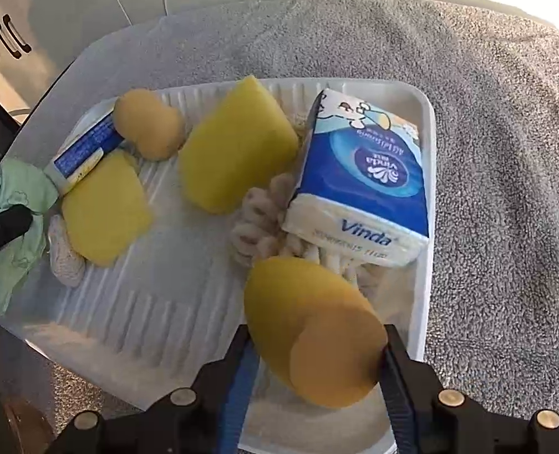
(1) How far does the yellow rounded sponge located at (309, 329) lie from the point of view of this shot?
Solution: 91mm from the camera.
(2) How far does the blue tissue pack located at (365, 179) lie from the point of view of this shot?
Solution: 118mm from the camera.
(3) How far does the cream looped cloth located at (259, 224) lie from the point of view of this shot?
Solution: 151mm from the camera.
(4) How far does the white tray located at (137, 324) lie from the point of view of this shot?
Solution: 175mm from the camera.
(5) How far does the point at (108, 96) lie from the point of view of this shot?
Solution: 316mm from the camera.
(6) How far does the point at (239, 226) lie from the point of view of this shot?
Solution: 156mm from the camera.
